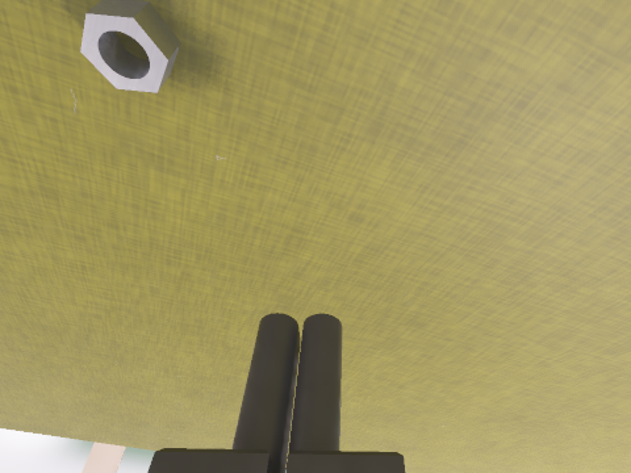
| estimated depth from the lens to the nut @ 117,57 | 0.111 m. |
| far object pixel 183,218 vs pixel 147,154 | Pixel 183,218. |
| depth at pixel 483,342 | 0.225 m. |
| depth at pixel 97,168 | 0.152 m. |
